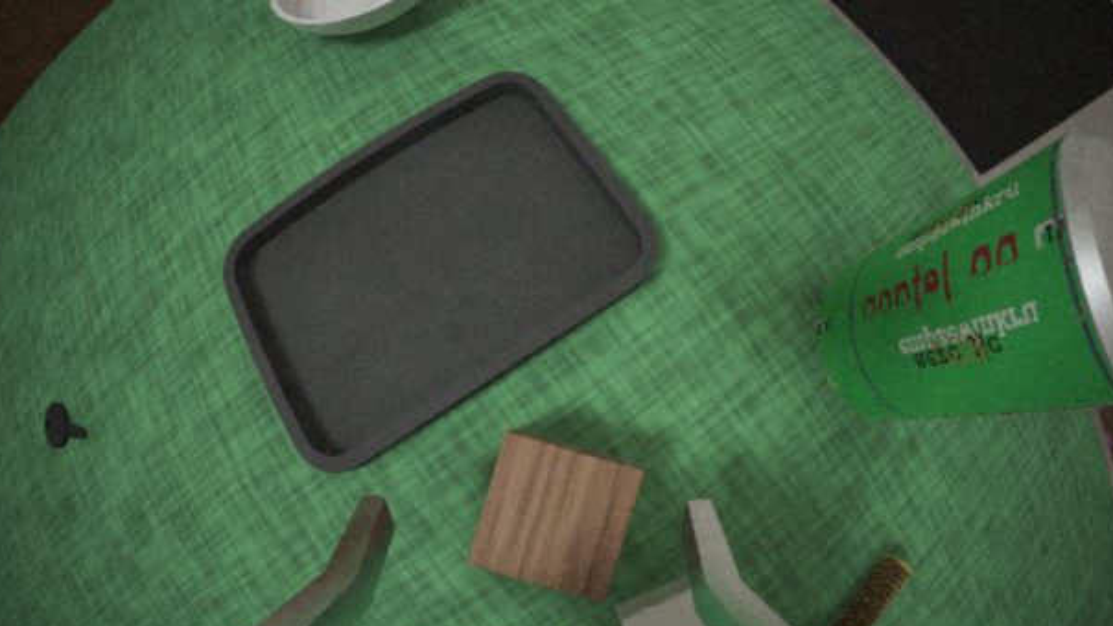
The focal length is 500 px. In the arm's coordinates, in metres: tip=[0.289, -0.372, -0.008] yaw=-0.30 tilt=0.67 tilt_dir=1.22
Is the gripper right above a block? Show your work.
Block: pixel (555, 514)
Going straight down, the gripper lands at: (535, 510)
Error right in the picture ≈ 0.005 m
Error up in the picture ≈ 0.000 m
Picture right, in the arm's axes = (cos(yaw), sin(yaw)) = (cos(-0.30), sin(-0.30)) = (0.955, -0.296)
Picture up, in the arm's axes = (-sin(yaw), cos(yaw)) = (0.296, 0.955)
Move = error right × picture right + error up × picture up = 0.005 × (0.955, -0.296) + 0.000 × (0.296, 0.955) = (0.005, -0.001) m
New position = tip + move = (0.289, -0.372) + (0.005, -0.001) = (0.294, -0.373) m
Length of the move = √(0.005² + (-0.001)²) = 0.005 m
Lined up (within 0.02 m)? 0.005 < 0.02, so yes
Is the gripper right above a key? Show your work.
Key: pixel (61, 426)
Going straight down, the gripper lands at: (535, 510)
Error right in the picture ≈ -0.247 m
Error up in the picture ≈ 0.004 m
Picture right, in the arm's axes = (cos(yaw), sin(yaw)) = (cos(-0.30), sin(-0.30)) = (0.955, -0.296)
Picture up, in the arm's axes = (-sin(yaw), cos(yaw)) = (0.296, 0.955)
Move = error right × picture right + error up × picture up = -0.247 × (0.955, -0.296) + 0.004 × (0.296, 0.955) = (-0.235, 0.077) m
New position = tip + move = (0.289, -0.372) + (-0.235, 0.077) = (0.054, -0.295) m
Length of the move = √((-0.235)² + 0.077²) = 0.247 m
Lined up (within 0.02 m)? 0.247 ≥ 0.02, so no
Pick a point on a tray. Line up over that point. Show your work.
Tray: pixel (432, 267)
Going straight down, the gripper lands at: (535, 510)
Error right in the picture ≈ -0.040 m
Error up in the picture ≈ 0.078 m
Picture right, in the arm's axes = (cos(yaw), sin(yaw)) = (cos(-0.30), sin(-0.30)) = (0.955, -0.296)
Picture up, in the arm's axes = (-sin(yaw), cos(yaw)) = (0.296, 0.955)
Move = error right × picture right + error up × picture up = -0.040 × (0.955, -0.296) + 0.078 × (0.296, 0.955) = (-0.015, 0.086) m
New position = tip + move = (0.289, -0.372) + (-0.015, 0.086) = (0.274, -0.286) m
Length of the move = √((-0.015)² + 0.086²) = 0.087 m
Lined up already (within 0.02 m)? 0.087 ≥ 0.02, so no
